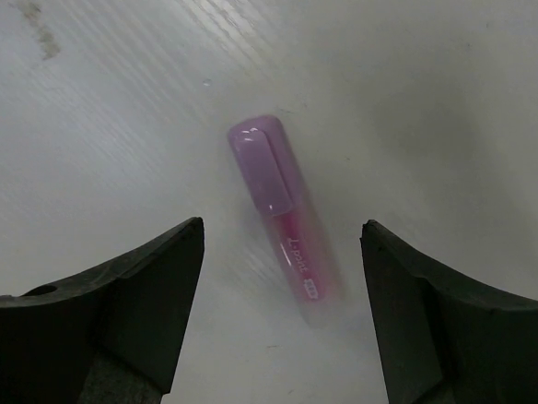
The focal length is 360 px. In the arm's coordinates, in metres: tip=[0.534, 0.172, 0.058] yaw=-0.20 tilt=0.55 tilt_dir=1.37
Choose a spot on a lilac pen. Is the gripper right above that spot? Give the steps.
Lilac pen: at (283, 215)
Spot straight below the gripper: (283, 206)
Offset right in the image ≈ 0.000 m
Offset up in the image ≈ -0.005 m
Image right, in the arm's axes = (cos(yaw), sin(yaw)) = (cos(-0.20), sin(-0.20)) = (0.980, -0.199)
Image up, in the arm's axes = (-sin(yaw), cos(yaw)) = (0.199, 0.980)
Move = offset right * image right + offset up * image up = 0.000 * (0.980, -0.199) + (-0.005) * (0.199, 0.980) = (-0.001, -0.005) m
Target = tip + move = (0.534, 0.172) + (-0.001, -0.005) = (0.533, 0.167) m
Distance to move = sqrt((-0.001)^2 + (-0.005)^2) = 0.005 m
Lined up (within 0.02 m)? 0.005 < 0.02, so yes
